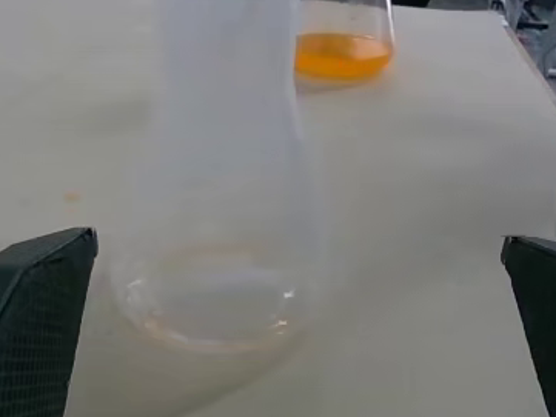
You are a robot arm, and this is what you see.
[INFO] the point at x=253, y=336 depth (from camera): 8.5 in.
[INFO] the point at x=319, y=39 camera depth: 17.1 in.
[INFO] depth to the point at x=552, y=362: 3.4 in.
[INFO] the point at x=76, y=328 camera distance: 3.6 in.
